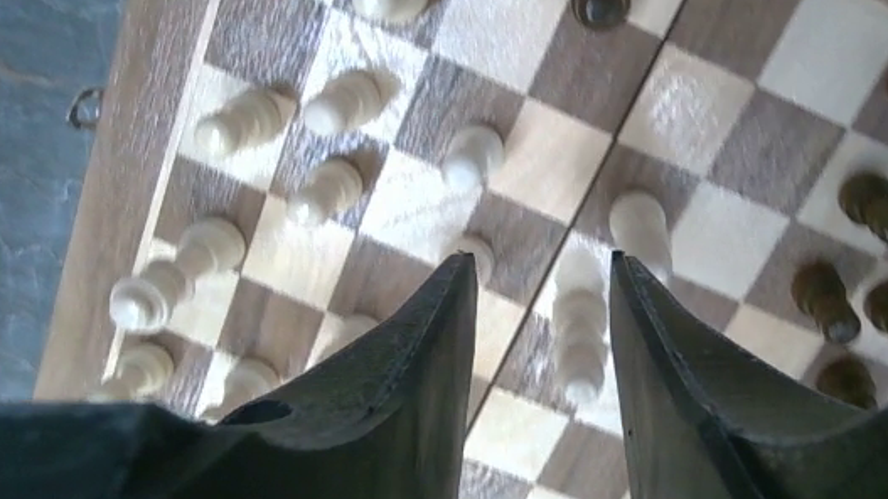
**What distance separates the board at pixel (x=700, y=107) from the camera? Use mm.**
206 mm.

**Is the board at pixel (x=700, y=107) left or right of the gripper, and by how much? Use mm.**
Right 45 mm.

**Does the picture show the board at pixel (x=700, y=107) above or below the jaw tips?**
Above.

